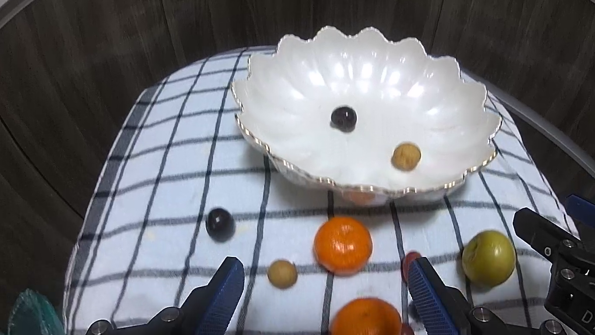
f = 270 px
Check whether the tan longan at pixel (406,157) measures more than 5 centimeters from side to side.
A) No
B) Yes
A) No

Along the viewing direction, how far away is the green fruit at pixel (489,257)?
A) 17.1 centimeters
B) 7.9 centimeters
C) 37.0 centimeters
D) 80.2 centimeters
A) 17.1 centimeters

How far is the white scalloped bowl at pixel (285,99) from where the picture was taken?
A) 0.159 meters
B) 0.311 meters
B) 0.311 meters

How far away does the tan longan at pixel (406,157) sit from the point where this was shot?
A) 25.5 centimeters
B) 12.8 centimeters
A) 25.5 centimeters

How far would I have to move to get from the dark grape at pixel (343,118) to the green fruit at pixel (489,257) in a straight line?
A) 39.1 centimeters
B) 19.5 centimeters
B) 19.5 centimeters

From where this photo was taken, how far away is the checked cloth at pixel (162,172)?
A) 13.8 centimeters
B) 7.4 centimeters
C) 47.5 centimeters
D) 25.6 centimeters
D) 25.6 centimeters

